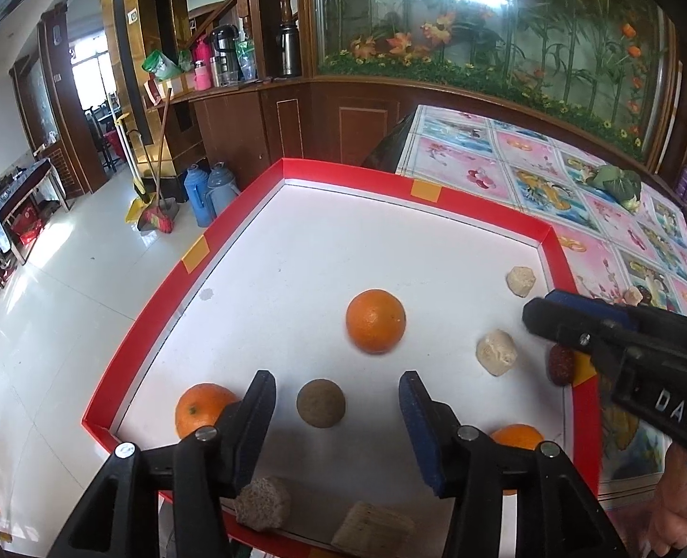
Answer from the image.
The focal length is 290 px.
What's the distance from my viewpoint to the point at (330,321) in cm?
16.8
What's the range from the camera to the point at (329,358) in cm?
15.2
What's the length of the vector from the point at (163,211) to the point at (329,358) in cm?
191.2
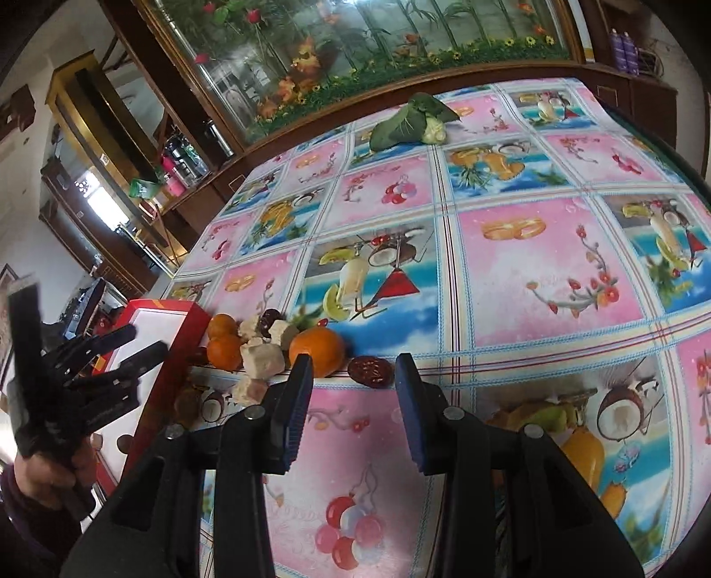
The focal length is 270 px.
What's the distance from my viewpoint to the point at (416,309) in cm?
18.1
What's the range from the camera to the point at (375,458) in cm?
12.9
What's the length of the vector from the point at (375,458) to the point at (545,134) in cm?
40.4
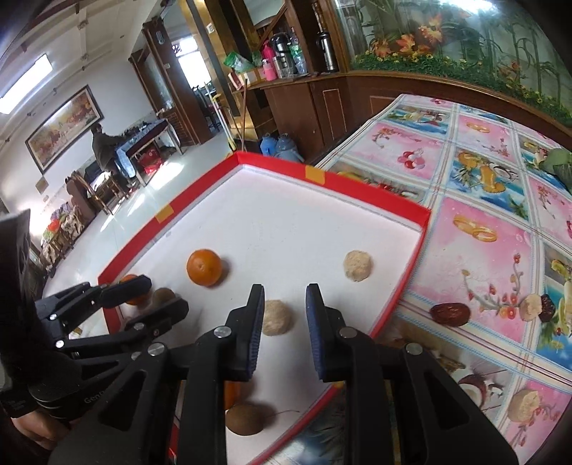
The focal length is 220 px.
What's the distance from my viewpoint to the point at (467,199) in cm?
18.1
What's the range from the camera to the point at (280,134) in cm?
162.7
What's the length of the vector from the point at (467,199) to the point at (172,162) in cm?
380.0
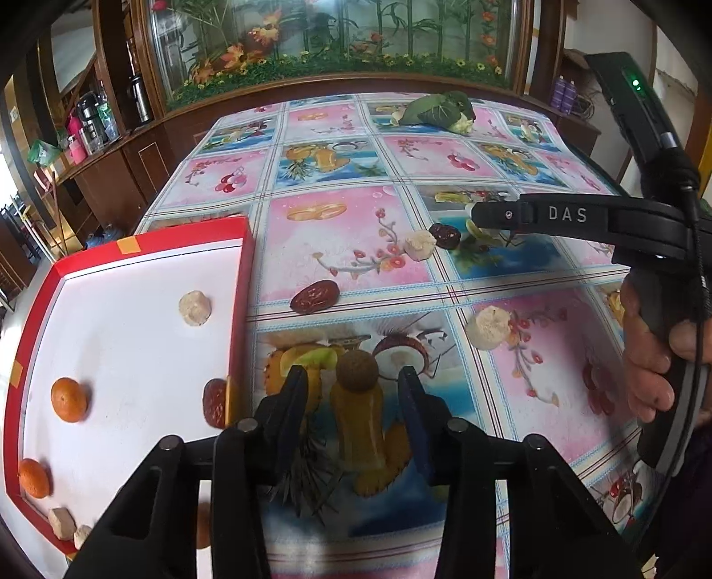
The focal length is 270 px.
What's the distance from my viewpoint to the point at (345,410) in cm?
14.0
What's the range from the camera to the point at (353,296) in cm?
18.4
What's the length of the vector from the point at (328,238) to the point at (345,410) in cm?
13.7
